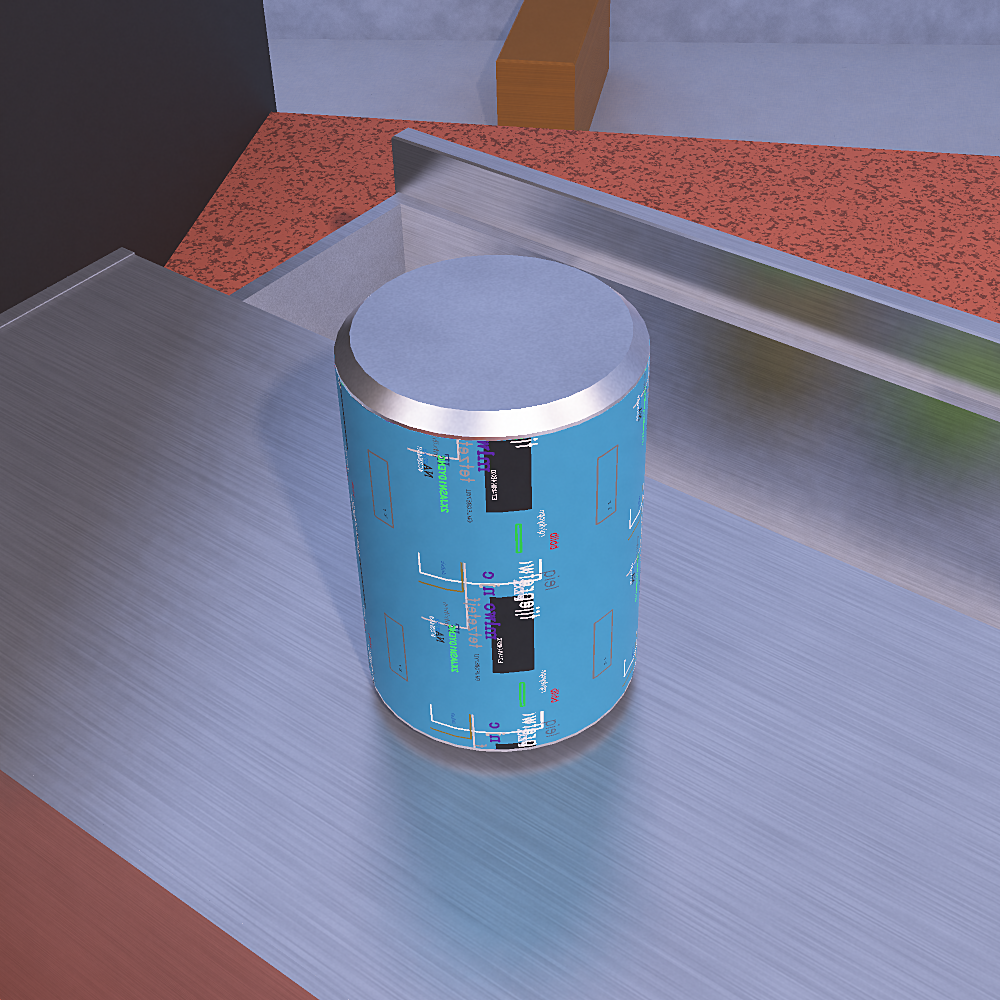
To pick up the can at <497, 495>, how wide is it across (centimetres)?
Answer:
7.1 centimeters
